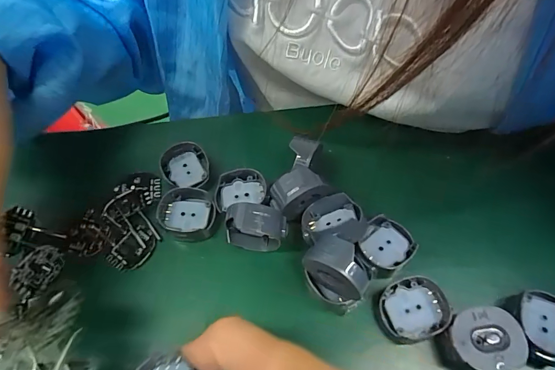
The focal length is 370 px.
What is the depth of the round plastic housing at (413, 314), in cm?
16.1
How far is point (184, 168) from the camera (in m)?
0.20
